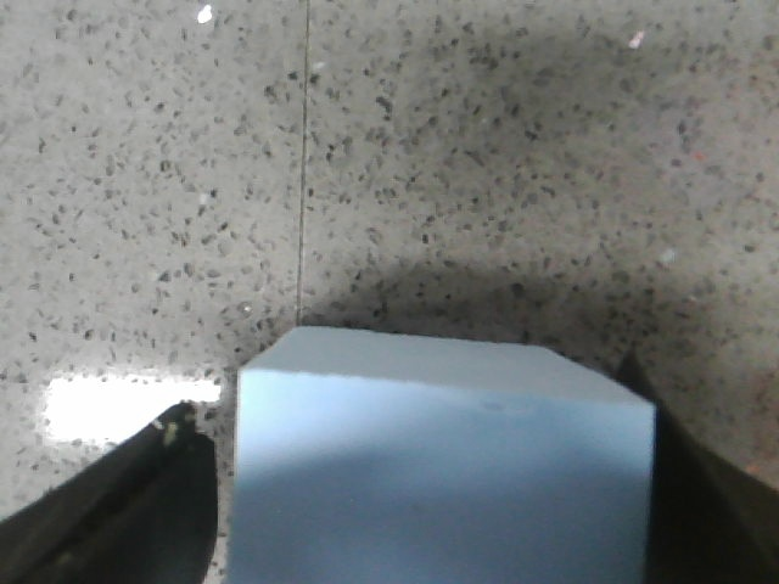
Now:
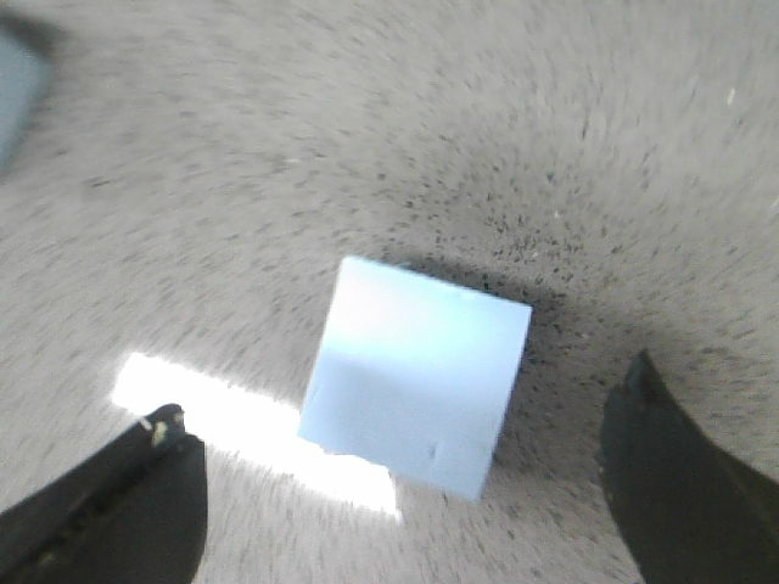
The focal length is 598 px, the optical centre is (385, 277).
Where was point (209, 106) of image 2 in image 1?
out of view
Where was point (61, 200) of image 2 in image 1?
out of view
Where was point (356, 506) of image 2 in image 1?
out of view
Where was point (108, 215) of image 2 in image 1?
out of view
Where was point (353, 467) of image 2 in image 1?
out of view
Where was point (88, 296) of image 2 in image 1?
out of view
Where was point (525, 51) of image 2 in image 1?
out of view
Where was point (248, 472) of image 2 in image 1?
out of view
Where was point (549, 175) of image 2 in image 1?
out of view
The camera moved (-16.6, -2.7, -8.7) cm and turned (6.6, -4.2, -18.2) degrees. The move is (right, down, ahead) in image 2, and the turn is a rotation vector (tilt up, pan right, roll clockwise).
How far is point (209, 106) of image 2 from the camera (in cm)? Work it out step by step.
Match in image 1: out of view, so can't triangulate
Depth by eye ≈ 25.1 cm
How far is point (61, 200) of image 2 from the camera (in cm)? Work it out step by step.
Match in image 1: out of view, so can't triangulate
Depth by eye ≈ 25.0 cm
